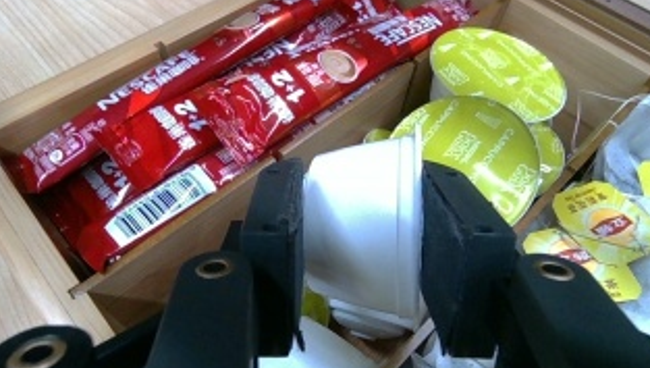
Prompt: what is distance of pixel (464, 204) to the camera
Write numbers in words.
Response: Three inches

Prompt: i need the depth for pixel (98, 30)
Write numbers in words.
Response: Eleven inches

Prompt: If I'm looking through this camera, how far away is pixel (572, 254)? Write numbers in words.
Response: Six inches

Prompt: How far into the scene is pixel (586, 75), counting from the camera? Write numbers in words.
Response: Eight inches

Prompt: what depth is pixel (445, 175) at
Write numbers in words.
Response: Four inches

